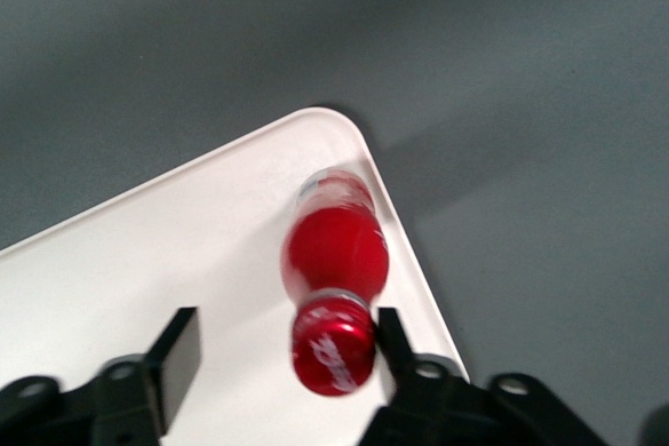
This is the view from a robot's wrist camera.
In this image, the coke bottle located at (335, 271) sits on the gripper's right.
